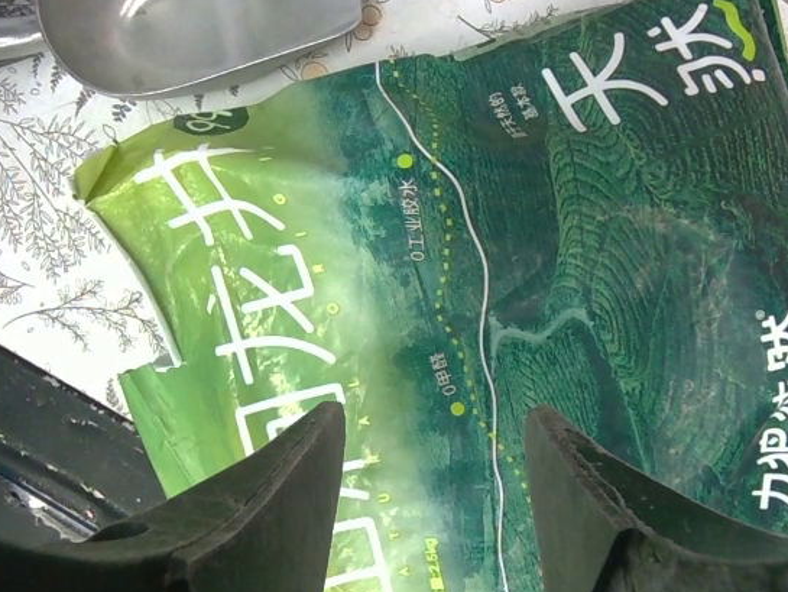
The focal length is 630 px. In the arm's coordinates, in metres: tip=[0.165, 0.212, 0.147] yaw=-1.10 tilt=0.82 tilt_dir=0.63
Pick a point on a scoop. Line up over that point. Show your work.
Scoop: at (148, 42)
Where the gripper would land: (466, 383)
Offset right in the picture ≈ -0.167 m
Offset up in the picture ≈ 0.153 m
Picture right, in the arm's axes = (cos(yaw), sin(yaw)) = (cos(-1.10), sin(-1.10)) = (0.454, -0.891)
Picture up, in the arm's axes = (-sin(yaw), cos(yaw)) = (0.891, 0.454)
Move = offset right × picture right + offset up × picture up = -0.167 × (0.454, -0.891) + 0.153 × (0.891, 0.454) = (0.061, 0.218) m
Goal = tip + move = (0.165, 0.212) + (0.061, 0.218) = (0.226, 0.430) m
Distance to move = √(0.061² + 0.218²) = 0.226 m
Lined up before moving (within 0.02 m)? 0.226 ≥ 0.02, so no
